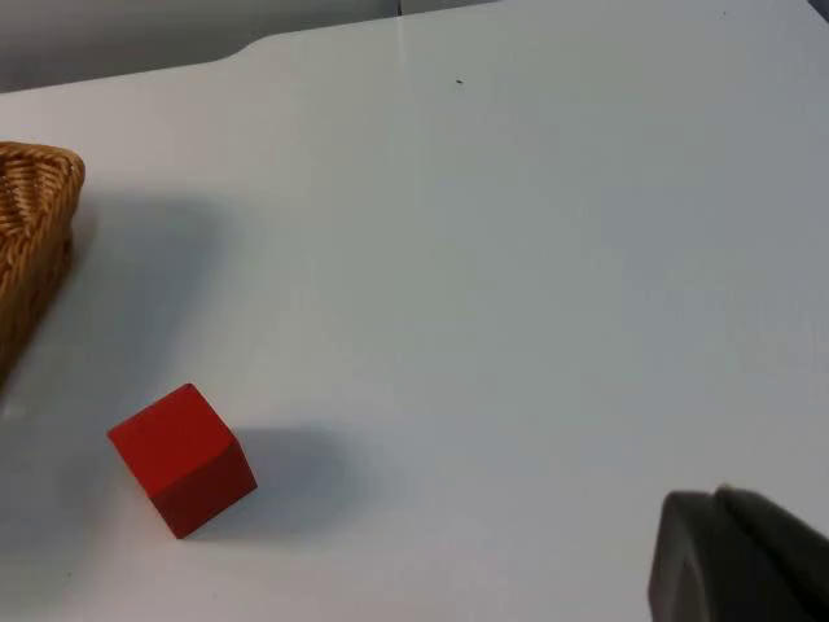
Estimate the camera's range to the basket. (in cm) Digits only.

54.0

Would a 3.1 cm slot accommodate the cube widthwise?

No.

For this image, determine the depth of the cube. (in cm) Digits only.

39.5

